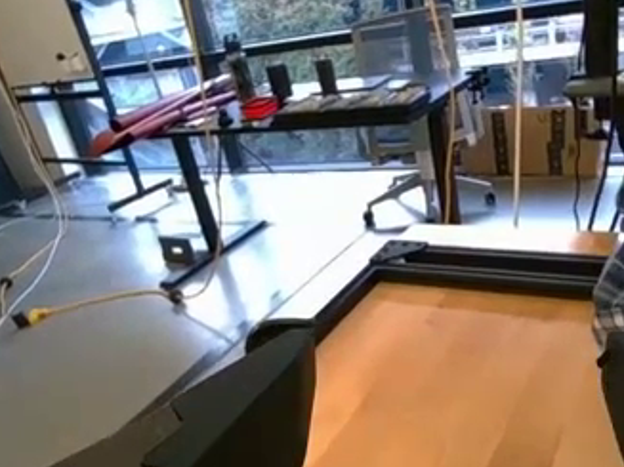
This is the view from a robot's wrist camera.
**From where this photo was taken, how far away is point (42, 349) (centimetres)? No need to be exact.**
About 295 centimetres.

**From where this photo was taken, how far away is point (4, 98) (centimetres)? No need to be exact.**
About 527 centimetres.

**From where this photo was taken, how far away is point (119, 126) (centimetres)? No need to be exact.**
About 293 centimetres.

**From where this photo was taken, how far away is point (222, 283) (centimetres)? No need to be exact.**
About 321 centimetres.

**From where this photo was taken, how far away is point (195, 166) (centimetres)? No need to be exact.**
About 328 centimetres.

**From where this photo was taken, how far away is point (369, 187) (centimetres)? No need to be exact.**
About 398 centimetres.

